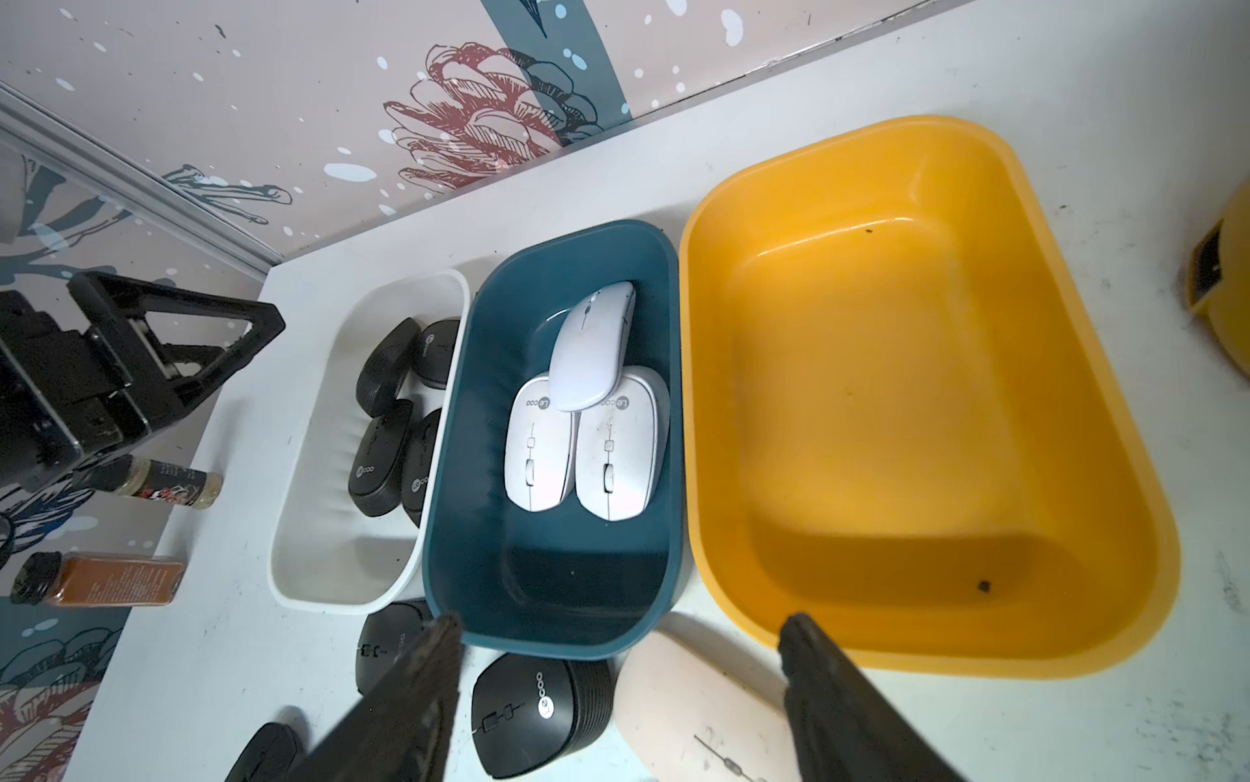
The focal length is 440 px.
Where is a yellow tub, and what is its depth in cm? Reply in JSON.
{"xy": [926, 495], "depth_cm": 22.7}
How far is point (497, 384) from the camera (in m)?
0.342
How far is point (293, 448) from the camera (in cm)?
48.3
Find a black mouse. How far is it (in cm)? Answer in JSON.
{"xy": [540, 712], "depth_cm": 24.1}
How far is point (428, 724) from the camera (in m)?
0.080
